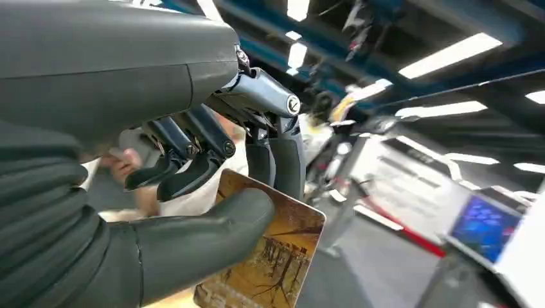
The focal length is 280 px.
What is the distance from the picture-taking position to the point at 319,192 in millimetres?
1844

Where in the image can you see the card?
[270, 257]

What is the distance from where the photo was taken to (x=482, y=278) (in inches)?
40.25
